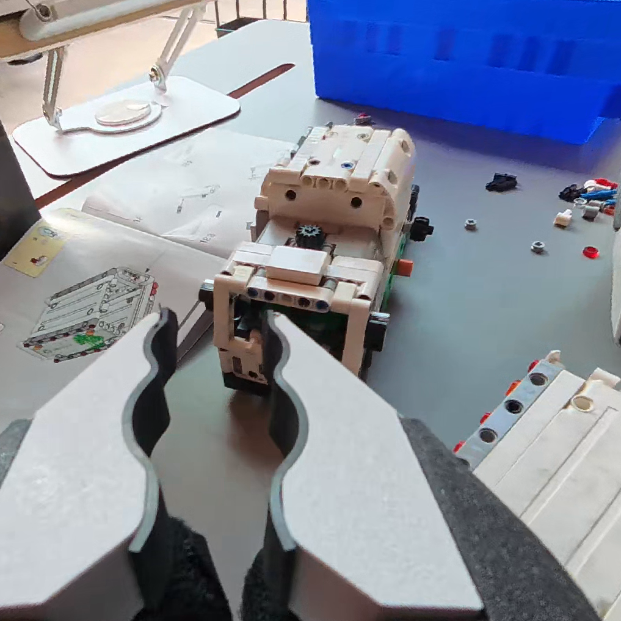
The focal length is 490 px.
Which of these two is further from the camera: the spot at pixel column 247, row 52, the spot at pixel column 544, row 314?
the spot at pixel column 247, row 52
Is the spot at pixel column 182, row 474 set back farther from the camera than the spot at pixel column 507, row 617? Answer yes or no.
yes
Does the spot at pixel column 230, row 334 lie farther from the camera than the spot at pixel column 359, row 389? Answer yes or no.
yes
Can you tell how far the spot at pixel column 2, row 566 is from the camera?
2.3 in
